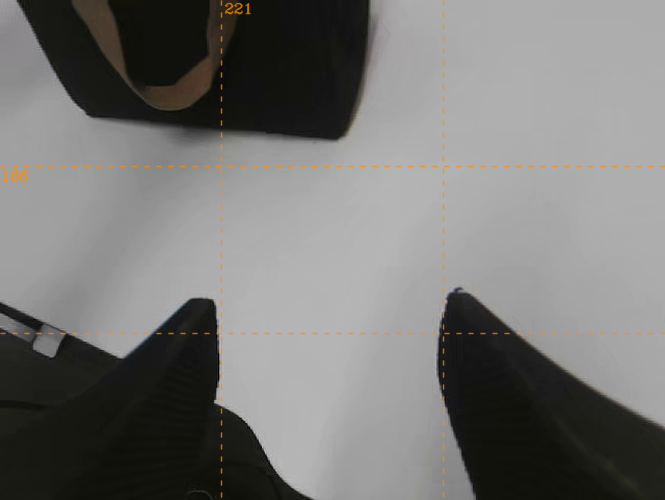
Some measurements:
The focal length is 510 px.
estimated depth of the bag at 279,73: 0.382 m
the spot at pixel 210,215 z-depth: 0.414 m
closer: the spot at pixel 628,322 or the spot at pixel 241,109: The spot at pixel 628,322
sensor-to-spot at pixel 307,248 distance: 0.393 m
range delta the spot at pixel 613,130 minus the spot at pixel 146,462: 0.345 m
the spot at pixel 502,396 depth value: 0.086 m
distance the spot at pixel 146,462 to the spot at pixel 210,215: 0.347 m
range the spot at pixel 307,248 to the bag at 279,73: 0.133 m
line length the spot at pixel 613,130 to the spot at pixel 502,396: 0.408 m
